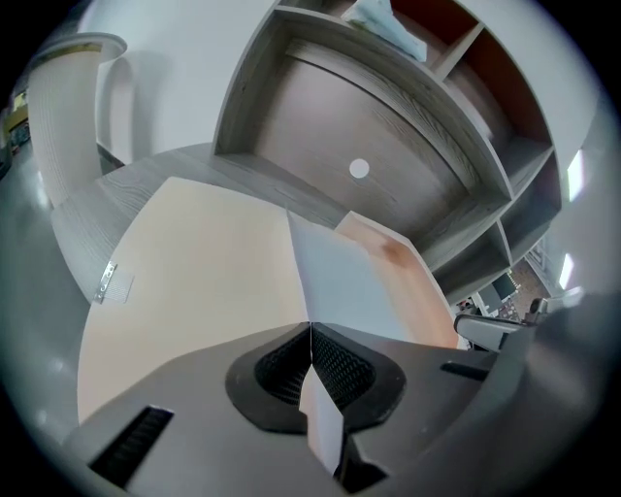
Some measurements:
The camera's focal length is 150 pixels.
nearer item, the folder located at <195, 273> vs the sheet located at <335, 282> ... The folder
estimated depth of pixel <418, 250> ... 0.398 m
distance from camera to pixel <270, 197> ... 0.264 m
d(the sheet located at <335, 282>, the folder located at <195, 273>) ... 0.164 m
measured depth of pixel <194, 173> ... 0.203 m
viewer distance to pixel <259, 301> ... 0.139 m
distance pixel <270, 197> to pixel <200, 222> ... 0.147 m
